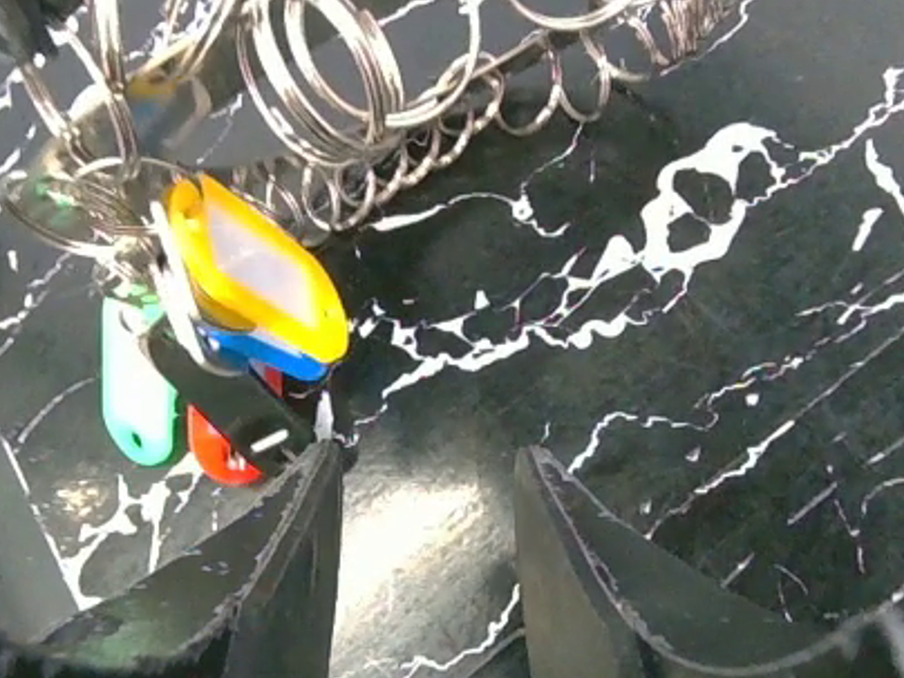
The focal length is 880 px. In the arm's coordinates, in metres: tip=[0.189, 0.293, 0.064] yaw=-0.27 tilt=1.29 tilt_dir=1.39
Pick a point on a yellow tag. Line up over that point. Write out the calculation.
Yellow tag: pixel (256, 278)
Where the gripper would land: (497, 527)
Gap right in the picture: about -0.027 m
Gap up in the picture: about 0.034 m
Picture right, in the arm's axes = (cos(yaw), sin(yaw)) = (cos(-0.27), sin(-0.27)) = (0.964, -0.267)
Picture up, in the arm's axes = (-sin(yaw), cos(yaw)) = (0.267, 0.964)
Move = gap right * picture right + gap up * picture up = -0.027 * (0.964, -0.267) + 0.034 * (0.267, 0.964) = (-0.017, 0.040) m
New position = tip + move = (0.189, 0.293) + (-0.017, 0.040) = (0.172, 0.333) m
Distance to move = sqrt((-0.017)^2 + 0.040^2) = 0.043 m
Lined up before the move (within 0.02 m)? 0.043 >= 0.02, so no
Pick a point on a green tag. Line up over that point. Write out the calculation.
Green tag: pixel (137, 399)
Where the gripper would land: (497, 527)
Gap right in the picture: about -0.087 m
Gap up in the picture: about 0.035 m
Picture right, in the arm's axes = (cos(yaw), sin(yaw)) = (cos(-0.27), sin(-0.27)) = (0.964, -0.267)
Picture up, in the arm's axes = (-sin(yaw), cos(yaw)) = (0.267, 0.964)
Move = gap right * picture right + gap up * picture up = -0.087 * (0.964, -0.267) + 0.035 * (0.267, 0.964) = (-0.075, 0.057) m
New position = tip + move = (0.189, 0.293) + (-0.075, 0.057) = (0.114, 0.350) m
Distance to move = sqrt((-0.075)^2 + 0.057^2) = 0.094 m
Lined up before the move (within 0.02 m)? 0.094 >= 0.02, so no
